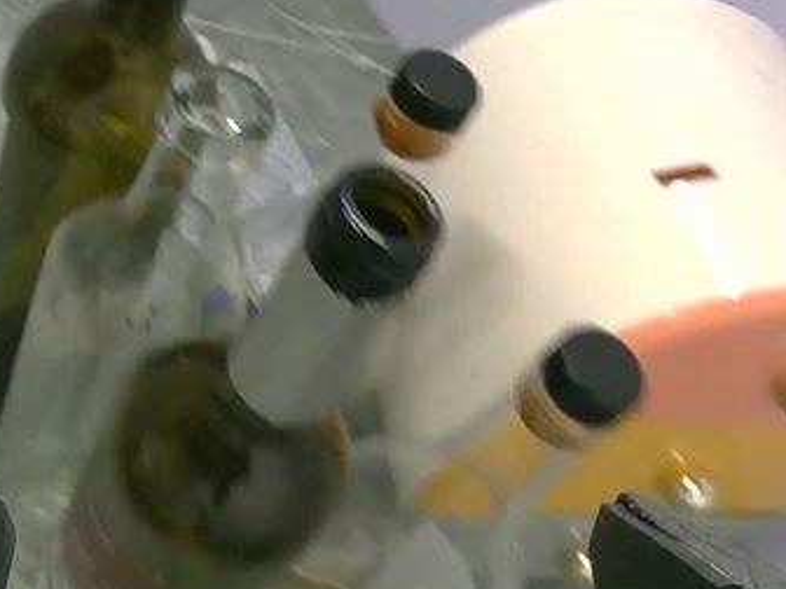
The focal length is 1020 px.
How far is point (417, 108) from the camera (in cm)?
31.4
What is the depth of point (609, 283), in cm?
35.5
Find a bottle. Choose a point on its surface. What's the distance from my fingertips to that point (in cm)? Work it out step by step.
Where the fingertips would meet: pixel (299, 515), depth ≈ 14.9 cm
Bottle: pixel (207, 492), depth ≈ 28.0 cm
Forward = object depth - fingertip depth = 28.0 - 14.9 = 13.1 cm
Right of the fingertips ≈ -3.1 cm
Down from the fingertips ≈ 1.0 cm
Distance = √(forward² + right² + down²) = √(13.1² + (-3.1)² + 1.0²) = 13.5 cm
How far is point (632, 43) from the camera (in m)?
0.408
